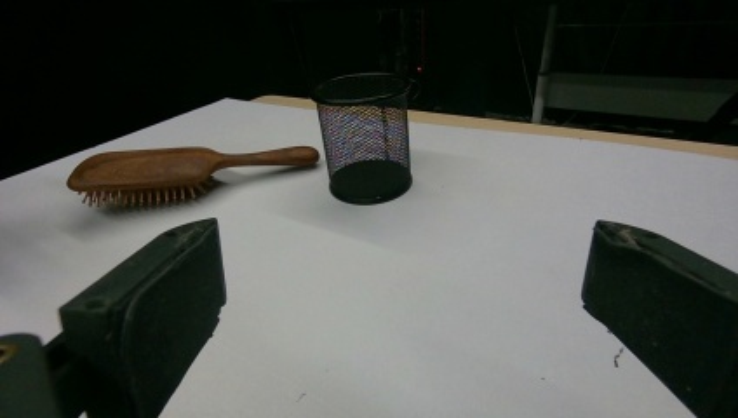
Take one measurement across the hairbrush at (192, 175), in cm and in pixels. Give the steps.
Physical span ≈ 5.2 cm
Edges: (191, 146), (194, 197)
Span in pixels = √((194 − 191)² + (197 − 146)²) = 51 px
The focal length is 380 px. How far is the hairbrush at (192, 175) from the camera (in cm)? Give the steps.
Distance from the camera = focal length × physical span / span in pixels = 380 × 5.2 / 51 = 38.7 cm
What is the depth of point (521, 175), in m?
0.367
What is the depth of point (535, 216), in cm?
30.8
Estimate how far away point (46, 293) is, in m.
0.287
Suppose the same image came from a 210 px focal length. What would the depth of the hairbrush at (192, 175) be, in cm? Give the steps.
Distance from the camera = focal length × physical span / span in pixels = 210 × 5.2 / 51 = 21.4 cm
